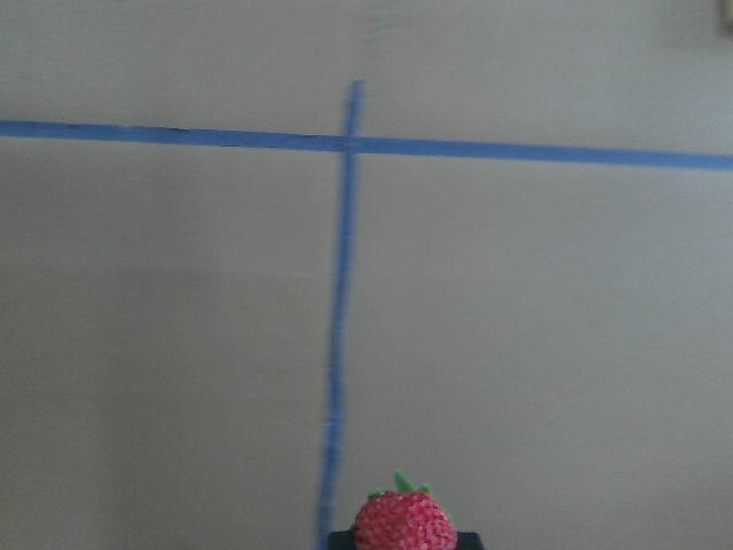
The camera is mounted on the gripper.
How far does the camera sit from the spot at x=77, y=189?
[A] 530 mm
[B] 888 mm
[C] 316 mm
[C]
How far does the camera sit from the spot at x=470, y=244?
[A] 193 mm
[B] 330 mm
[B]
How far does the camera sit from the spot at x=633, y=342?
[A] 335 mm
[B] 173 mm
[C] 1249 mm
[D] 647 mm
[A]
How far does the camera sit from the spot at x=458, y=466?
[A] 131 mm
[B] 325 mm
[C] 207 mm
[B]
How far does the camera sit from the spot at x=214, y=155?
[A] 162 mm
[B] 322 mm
[B]
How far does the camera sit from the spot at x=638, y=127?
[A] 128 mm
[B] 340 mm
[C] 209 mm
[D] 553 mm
[B]
